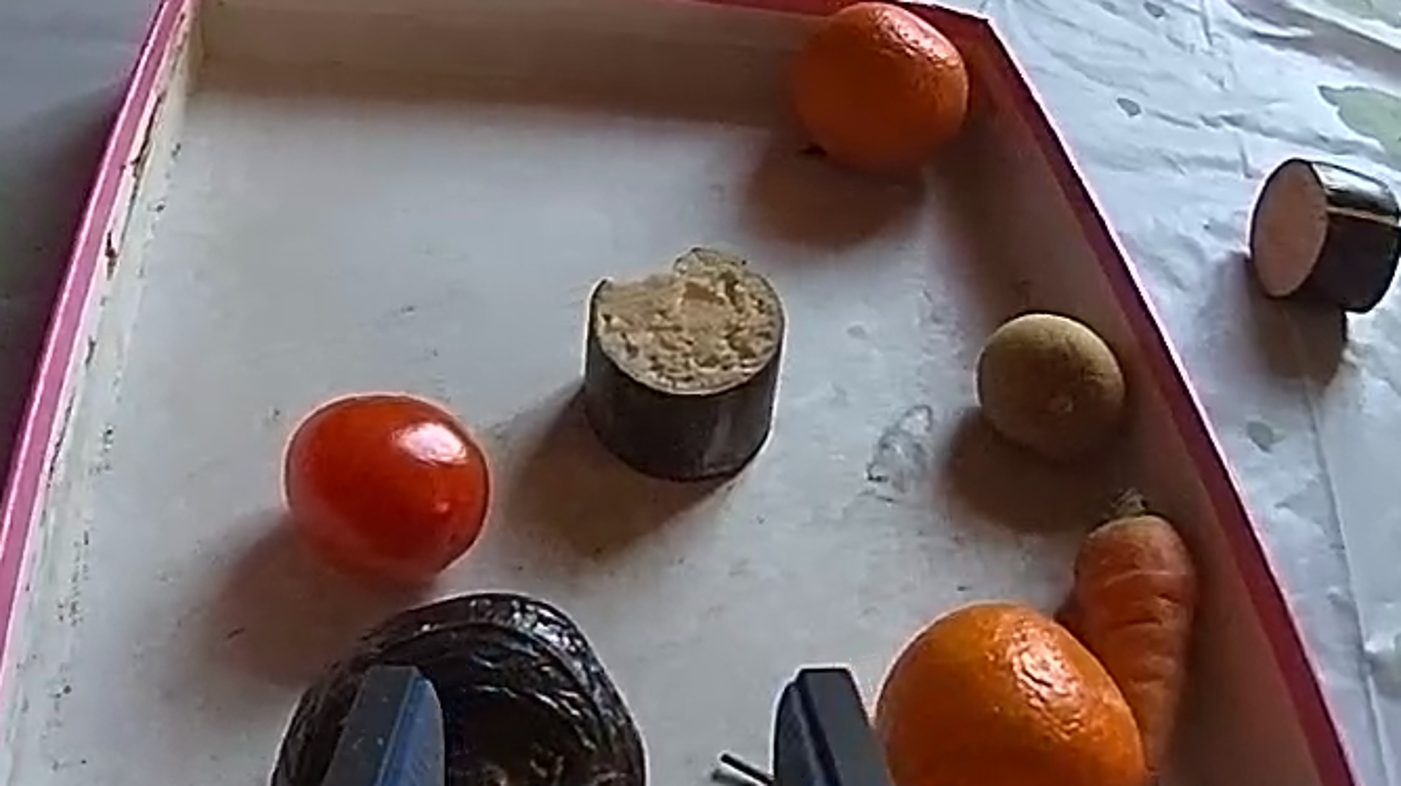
Prompt: In a pixel editor, which arrow, right or left, would you hold to drag a marker placed on the tomato at 382,472 over to the carrot at 1129,604?
Response: right

Prompt: To line the carrot at 1129,604 up vertically with the tomato at 382,472 in the picture, must the carrot at 1129,604 slide to the right?
Response: no

Prompt: If the items were listed from top to bottom as they appear in the image, would the carrot at 1129,604 come before the tomato at 382,472?
Response: no

